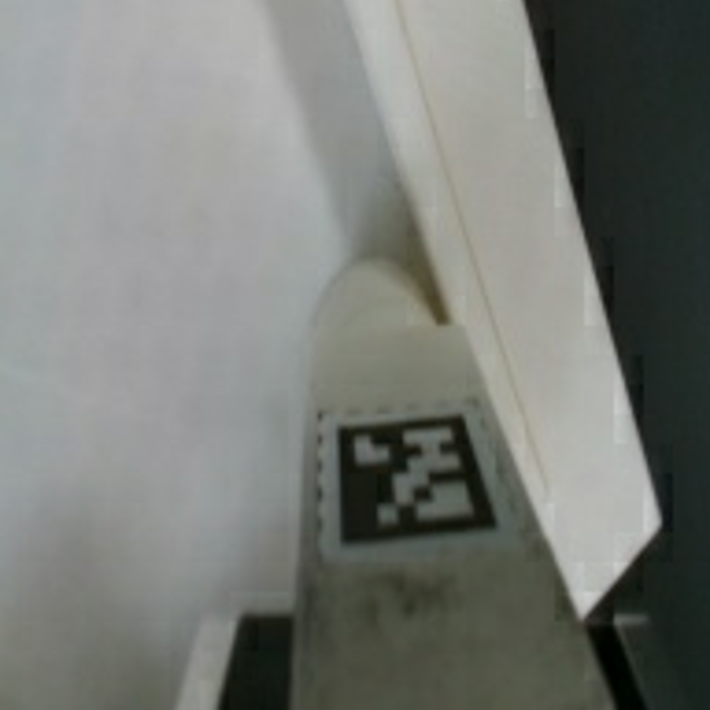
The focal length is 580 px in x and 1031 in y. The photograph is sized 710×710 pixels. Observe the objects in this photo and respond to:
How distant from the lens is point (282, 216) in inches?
5.33

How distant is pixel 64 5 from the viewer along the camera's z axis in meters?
0.12

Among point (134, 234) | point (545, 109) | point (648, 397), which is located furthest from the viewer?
point (648, 397)

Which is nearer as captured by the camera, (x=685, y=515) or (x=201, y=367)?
(x=201, y=367)

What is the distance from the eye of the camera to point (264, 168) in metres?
0.13

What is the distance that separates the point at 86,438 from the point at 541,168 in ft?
0.35

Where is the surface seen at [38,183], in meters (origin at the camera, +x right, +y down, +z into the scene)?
(-0.068, -0.021, 0.130)

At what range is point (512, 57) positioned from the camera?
109 millimetres

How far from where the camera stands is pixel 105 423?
14.0 cm

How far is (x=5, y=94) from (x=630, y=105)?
0.467 feet

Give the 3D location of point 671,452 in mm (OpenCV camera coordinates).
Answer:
(87, 15, 158)

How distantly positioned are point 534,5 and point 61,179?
0.11 meters

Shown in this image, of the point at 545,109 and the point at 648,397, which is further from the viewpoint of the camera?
the point at 648,397

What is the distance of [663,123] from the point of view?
0.14 metres

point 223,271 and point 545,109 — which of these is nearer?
point 545,109

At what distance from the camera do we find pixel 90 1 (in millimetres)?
125

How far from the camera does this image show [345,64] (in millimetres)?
131

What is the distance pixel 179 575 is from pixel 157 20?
0.07 m

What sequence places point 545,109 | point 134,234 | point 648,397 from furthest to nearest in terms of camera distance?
point 648,397 → point 134,234 → point 545,109

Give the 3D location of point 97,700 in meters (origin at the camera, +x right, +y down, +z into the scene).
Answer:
(-0.065, 0.049, 0.152)

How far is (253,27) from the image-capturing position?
0.13 meters

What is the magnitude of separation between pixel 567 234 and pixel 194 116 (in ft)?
0.27

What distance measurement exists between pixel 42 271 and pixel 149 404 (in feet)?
0.09
